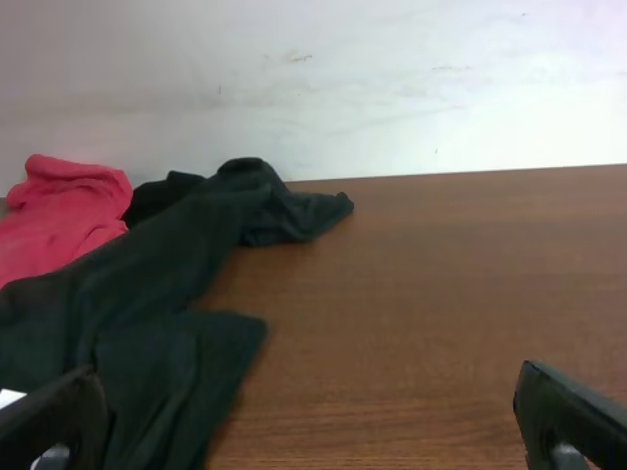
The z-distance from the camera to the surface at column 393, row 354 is 32.1 centimetres.
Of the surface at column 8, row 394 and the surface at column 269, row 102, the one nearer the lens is the surface at column 8, row 394.
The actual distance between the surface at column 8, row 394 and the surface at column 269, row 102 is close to 44.0 centimetres.
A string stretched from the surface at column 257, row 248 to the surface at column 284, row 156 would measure 19.3 centimetres.
